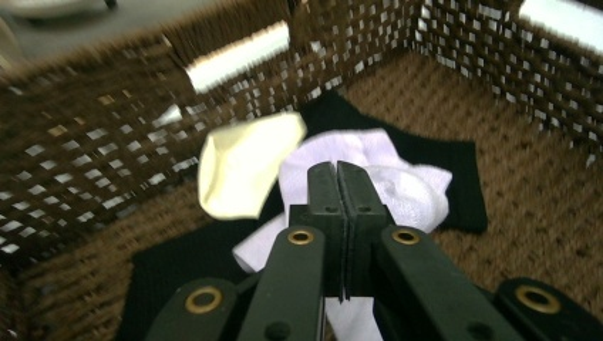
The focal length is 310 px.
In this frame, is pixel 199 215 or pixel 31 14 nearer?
pixel 199 215

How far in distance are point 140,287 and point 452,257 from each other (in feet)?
0.638

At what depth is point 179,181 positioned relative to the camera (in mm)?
230

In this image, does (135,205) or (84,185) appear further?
(135,205)

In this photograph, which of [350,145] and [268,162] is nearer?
[350,145]

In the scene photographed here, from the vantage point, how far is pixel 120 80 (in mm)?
164

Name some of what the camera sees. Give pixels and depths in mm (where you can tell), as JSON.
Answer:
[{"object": "black cloth", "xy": [455, 176], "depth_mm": 218}, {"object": "white sock", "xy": [397, 186]}]

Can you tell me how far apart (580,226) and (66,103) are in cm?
31.7

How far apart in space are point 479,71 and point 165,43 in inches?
10.10

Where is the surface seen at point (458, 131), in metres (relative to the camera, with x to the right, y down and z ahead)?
(0.129, -0.032, 0.254)

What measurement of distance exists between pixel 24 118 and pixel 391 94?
25.5cm

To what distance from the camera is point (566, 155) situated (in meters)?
0.236

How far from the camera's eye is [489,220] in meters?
0.210

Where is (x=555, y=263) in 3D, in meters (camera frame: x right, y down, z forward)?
(0.158, 0.058, 0.191)

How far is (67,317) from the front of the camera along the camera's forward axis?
18.0cm

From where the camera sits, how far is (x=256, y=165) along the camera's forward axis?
221mm

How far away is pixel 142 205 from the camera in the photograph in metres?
0.220

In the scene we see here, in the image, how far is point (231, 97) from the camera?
21.3 centimetres
